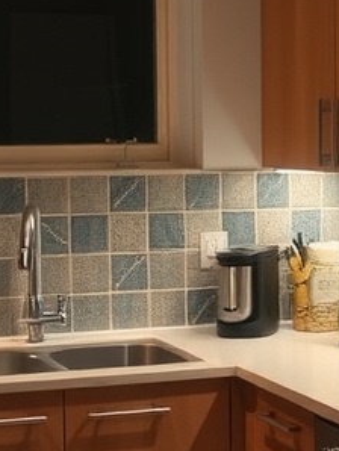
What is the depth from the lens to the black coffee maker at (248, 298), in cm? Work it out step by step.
Edge pixels: (248, 248), (248, 338)
Physical span across the view ≈ 25.8 cm
Span in pixels = 338 − 248 = 90 px
Focal length ≈ 1450 px
Distance = focal length × physical span ÷ span in pixels = 1450 × 25.8 ÷ 90 = 415.7 cm
